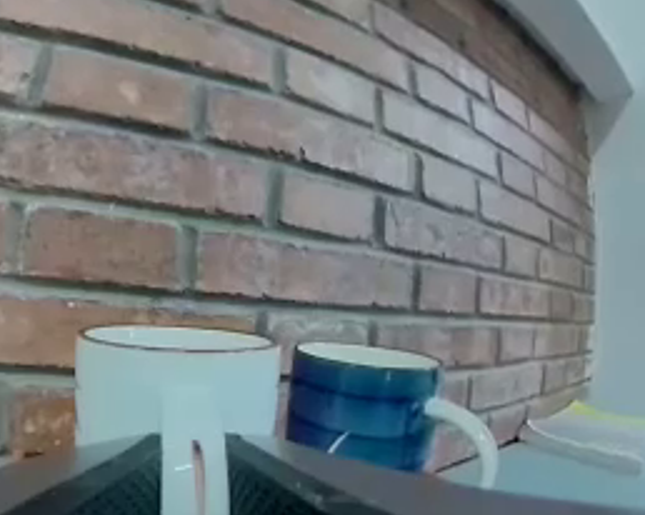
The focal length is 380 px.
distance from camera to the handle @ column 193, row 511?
89 millimetres.
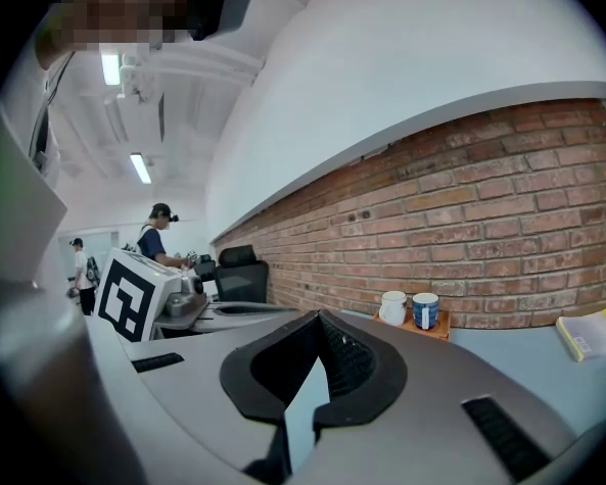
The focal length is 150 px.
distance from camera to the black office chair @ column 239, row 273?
1321 millimetres.
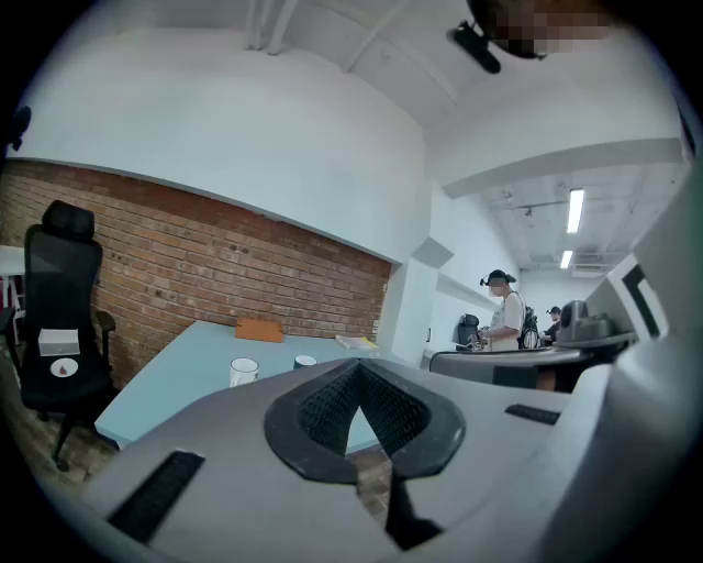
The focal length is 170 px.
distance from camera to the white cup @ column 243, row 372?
335 millimetres.
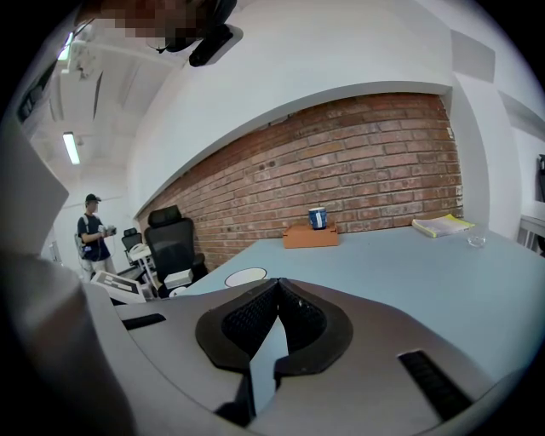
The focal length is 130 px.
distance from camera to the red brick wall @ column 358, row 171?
531 millimetres.
